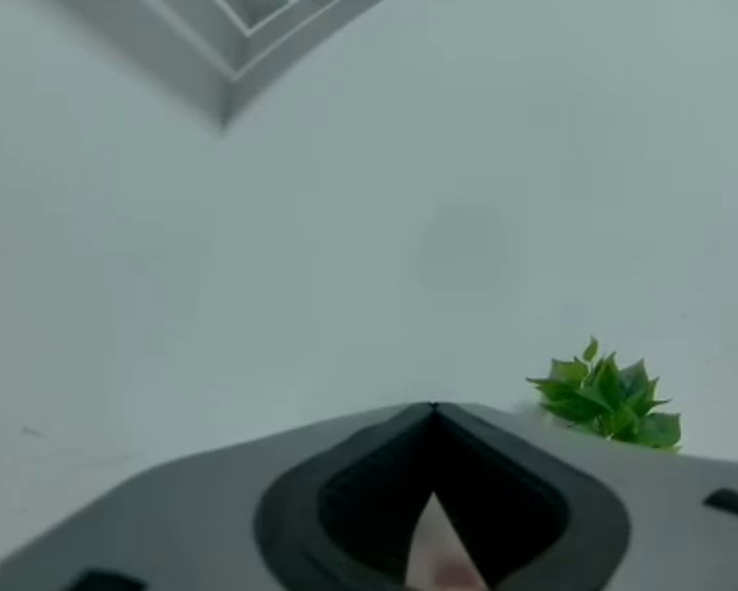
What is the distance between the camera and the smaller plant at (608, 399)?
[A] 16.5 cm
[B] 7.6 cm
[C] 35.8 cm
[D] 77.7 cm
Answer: [C]
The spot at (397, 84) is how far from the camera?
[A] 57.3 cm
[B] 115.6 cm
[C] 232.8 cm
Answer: [A]
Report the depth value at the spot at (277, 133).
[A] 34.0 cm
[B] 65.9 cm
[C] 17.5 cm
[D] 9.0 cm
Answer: [B]
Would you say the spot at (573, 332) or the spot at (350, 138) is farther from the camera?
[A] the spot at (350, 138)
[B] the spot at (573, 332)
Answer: [A]
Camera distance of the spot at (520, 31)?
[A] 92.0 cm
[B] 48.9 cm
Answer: [B]
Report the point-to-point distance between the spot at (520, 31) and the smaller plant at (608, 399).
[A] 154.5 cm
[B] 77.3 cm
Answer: [B]
